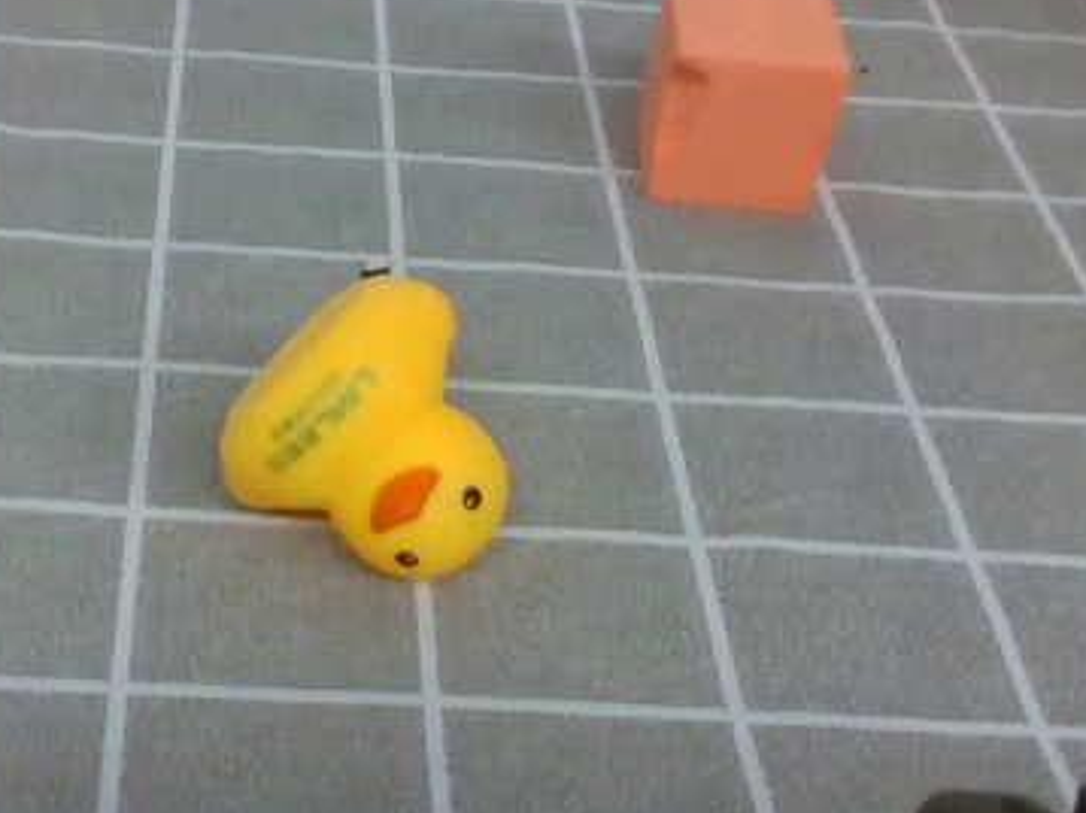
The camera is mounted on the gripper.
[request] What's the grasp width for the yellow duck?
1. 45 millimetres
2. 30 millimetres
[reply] 1
